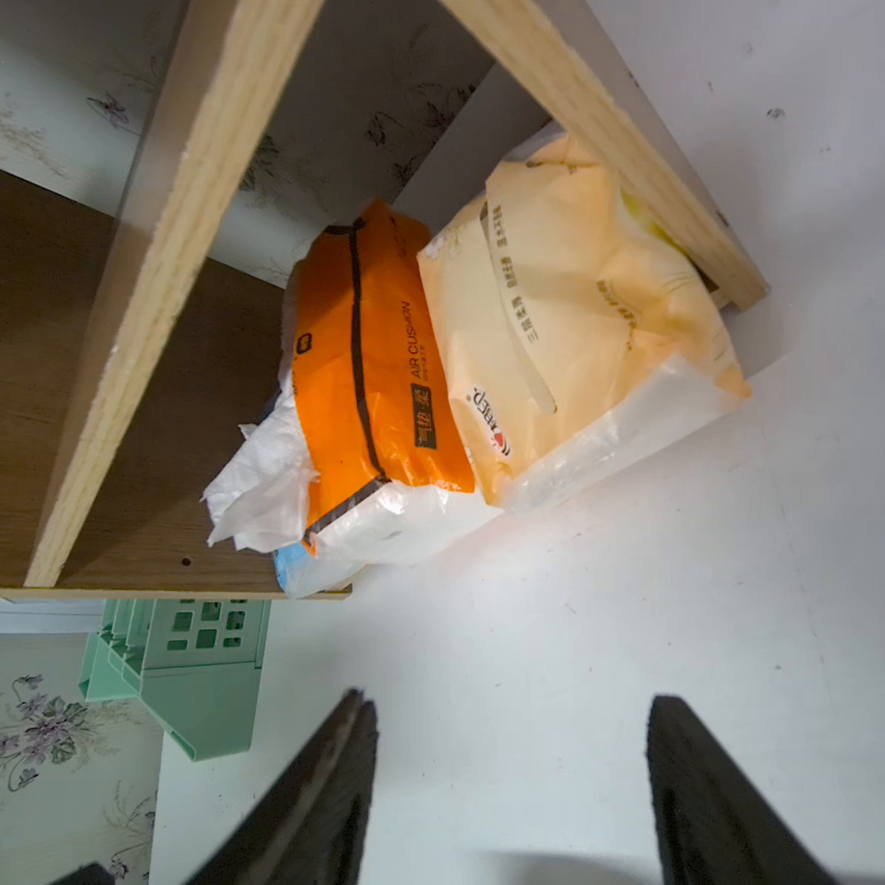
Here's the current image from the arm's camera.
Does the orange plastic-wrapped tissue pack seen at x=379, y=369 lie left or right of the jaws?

Hmm, left.

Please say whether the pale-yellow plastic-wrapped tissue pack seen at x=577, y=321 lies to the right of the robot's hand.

Yes.

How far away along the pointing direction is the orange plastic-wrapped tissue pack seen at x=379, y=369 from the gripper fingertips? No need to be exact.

Estimated 12 centimetres.

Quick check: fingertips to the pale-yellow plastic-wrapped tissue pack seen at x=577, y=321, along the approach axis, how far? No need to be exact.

Approximately 9 centimetres.

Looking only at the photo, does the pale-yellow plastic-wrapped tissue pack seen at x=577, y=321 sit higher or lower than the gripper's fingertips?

The pale-yellow plastic-wrapped tissue pack seen at x=577, y=321 is higher in the photo.

